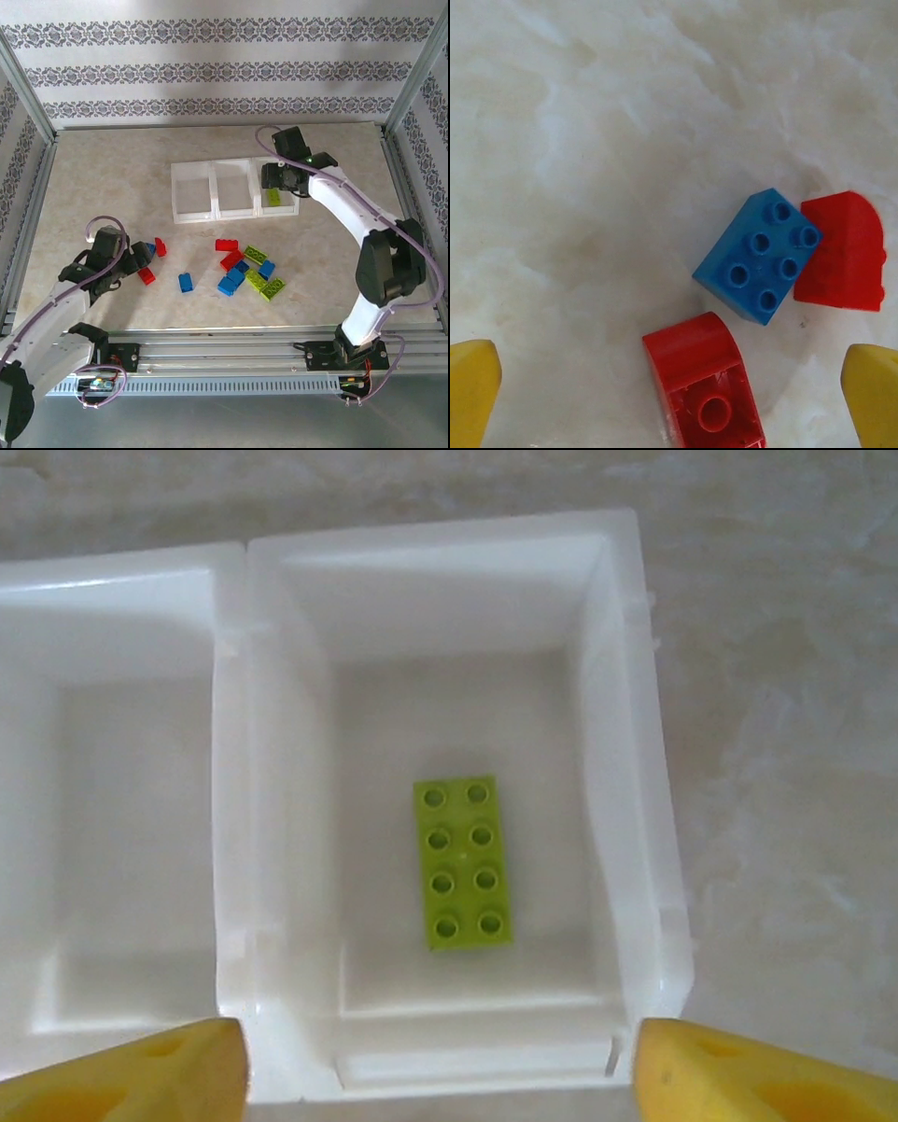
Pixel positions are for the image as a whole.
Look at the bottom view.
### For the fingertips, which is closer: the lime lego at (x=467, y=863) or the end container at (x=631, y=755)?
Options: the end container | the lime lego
the end container

